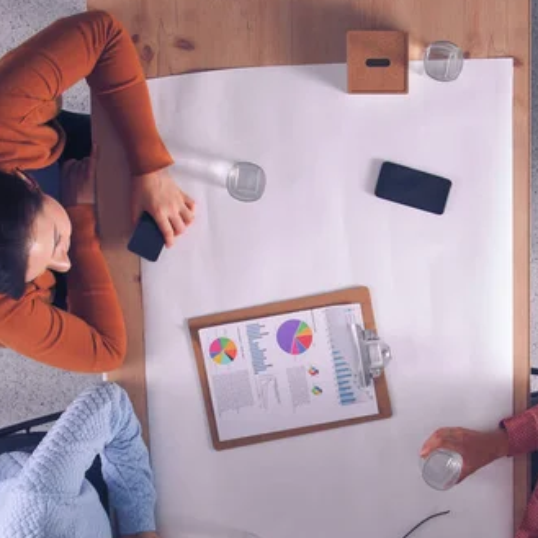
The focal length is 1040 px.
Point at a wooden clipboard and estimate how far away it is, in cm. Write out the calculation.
Pixel: (269, 313)
Edges: (200, 383), (375, 331)
Apparent size = √((375 − 200)² + (383 − 331)²) = 183 px
True size ≈ 33.9 cm
Depth = focal length × true size ÷ apparent size = 1040 × 33.9 ÷ 183 = 192.7 cm
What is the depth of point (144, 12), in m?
1.916
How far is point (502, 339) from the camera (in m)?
1.941
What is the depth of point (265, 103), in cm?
191.6
